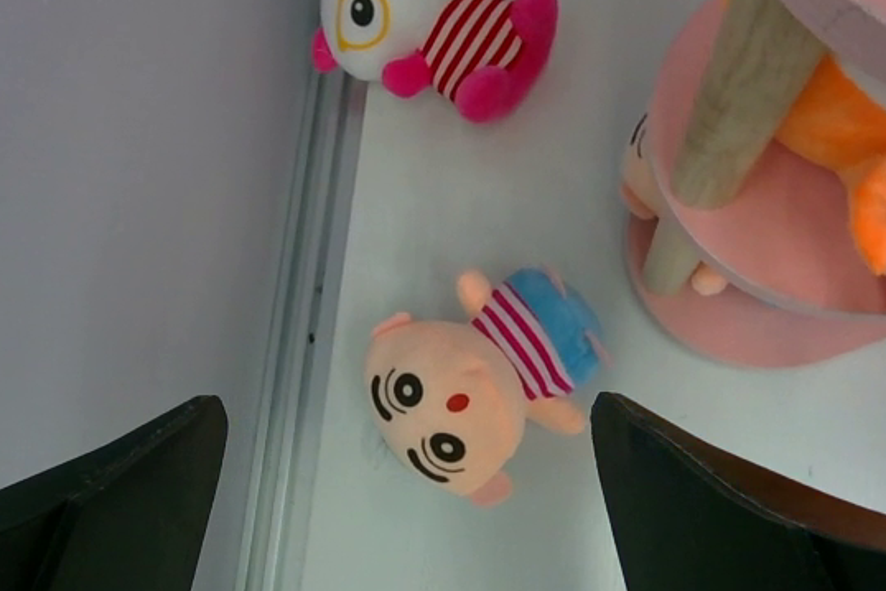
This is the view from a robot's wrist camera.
how far to the striped doll @ <414, 18> from the fingertips
Answer in inches.
around 16.5 in
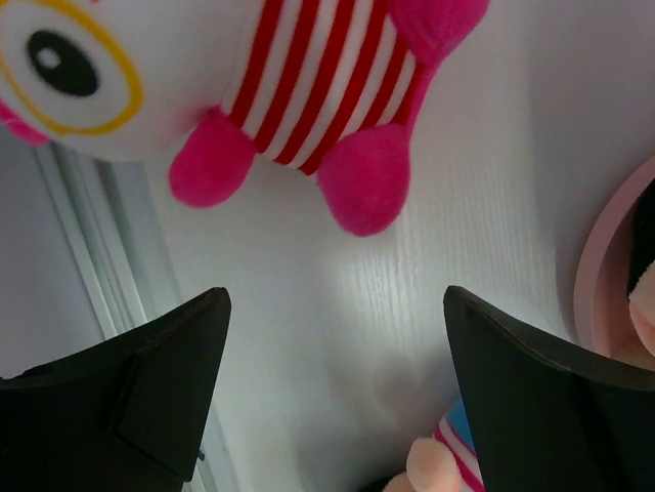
how far to the striped doll @ <308, 84> from the fingertips
Answer in inches.
around 3.1 in
